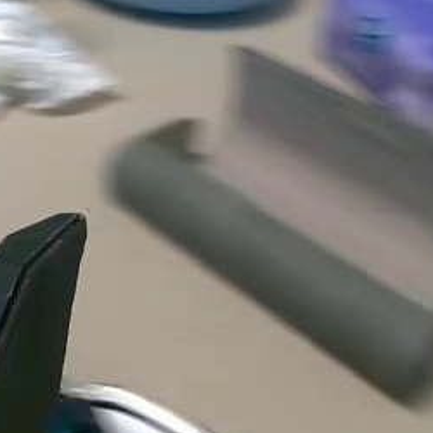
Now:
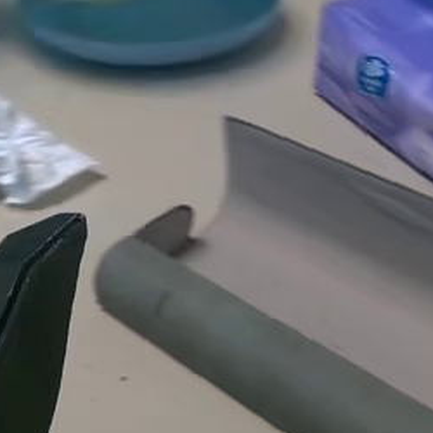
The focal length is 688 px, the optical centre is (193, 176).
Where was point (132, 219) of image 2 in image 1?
[140, 133]
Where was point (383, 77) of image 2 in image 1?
[379, 36]
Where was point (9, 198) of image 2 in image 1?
[32, 103]
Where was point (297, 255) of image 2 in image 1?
[285, 177]
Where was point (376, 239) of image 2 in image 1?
[357, 165]
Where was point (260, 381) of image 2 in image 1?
[242, 261]
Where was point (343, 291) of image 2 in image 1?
[323, 210]
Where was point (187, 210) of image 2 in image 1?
[192, 124]
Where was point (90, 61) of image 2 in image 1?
[113, 2]
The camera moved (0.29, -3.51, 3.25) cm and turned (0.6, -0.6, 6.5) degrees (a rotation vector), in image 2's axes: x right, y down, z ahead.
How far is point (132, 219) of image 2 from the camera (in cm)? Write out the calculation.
Match in image 1: (140, 133)
Lens distortion: small
Without the rotation = (140, 133) rotated by (-0.6, 0.6, -6.5) degrees = (143, 146)
Parallax in y = 146 - 219 = -73 px
Pixels from centre = 146 - 176 = -30 px
Depth = (focal length * move down - pixels from centre * move ahead) / parallax = (688 * (-3.51) - (-30) * 3.25) / (-73) = (-2414.88 - (-97.5)) / (-73) = -2317.38 / (-73) = 31.7 cm
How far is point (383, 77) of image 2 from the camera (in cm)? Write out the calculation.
Match in image 1: (379, 36)
Lens distortion: small
Without the rotation = (379, 36) rotated by (-0.6, 0.6, -6.5) degrees = (370, 23)
Parallax in y = 23 - 77 = -54 px
Pixels from centre = 23 - 176 = -153 px
Depth = (focal length * move down - pixels from centre * move ahead) / parallax = (688 * (-3.51) - (-153) * 3.25) / (-54) = (-2414.88 - (-497.25)) / (-54) = -1917.63 / (-54) = 35.5 cm
